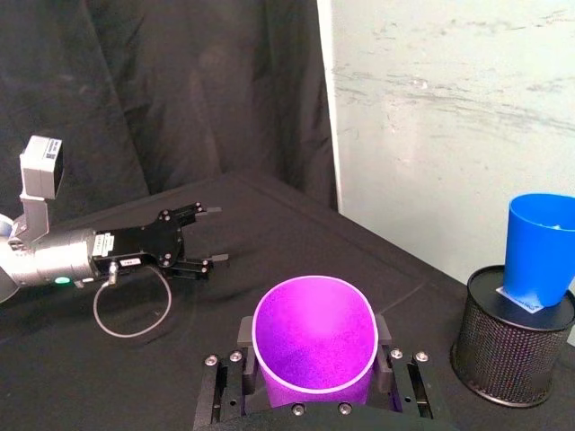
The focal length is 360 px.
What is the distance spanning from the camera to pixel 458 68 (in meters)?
0.649

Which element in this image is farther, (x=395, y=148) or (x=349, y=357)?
(x=395, y=148)

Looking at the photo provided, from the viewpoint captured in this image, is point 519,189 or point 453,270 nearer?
point 519,189

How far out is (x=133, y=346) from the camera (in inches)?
16.76

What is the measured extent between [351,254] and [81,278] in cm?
36.5

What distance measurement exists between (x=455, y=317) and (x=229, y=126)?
2.123 ft

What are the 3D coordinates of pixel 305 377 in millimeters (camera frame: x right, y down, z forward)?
(9, 79, 172)

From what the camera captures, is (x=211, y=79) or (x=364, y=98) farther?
(x=364, y=98)

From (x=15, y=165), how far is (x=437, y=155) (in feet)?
2.785

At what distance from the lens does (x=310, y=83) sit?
0.912 m

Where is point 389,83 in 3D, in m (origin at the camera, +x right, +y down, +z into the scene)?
(0.235, -0.304, 0.805)

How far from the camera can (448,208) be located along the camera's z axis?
773 mm

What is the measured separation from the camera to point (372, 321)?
0.146 meters

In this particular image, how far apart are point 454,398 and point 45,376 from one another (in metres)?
0.438

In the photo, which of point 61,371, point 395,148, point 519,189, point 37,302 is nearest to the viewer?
point 61,371

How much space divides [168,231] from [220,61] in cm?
51.1

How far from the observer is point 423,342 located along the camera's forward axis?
0.389 m

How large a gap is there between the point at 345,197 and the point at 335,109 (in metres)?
0.272

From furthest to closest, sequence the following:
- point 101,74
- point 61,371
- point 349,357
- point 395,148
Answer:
point 395,148, point 101,74, point 61,371, point 349,357

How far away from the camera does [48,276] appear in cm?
37.9

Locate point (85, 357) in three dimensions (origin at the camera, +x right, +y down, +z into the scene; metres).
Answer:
(-0.238, 0.169, 0.416)

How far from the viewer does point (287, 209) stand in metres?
0.697

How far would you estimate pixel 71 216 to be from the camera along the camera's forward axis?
76.3 cm
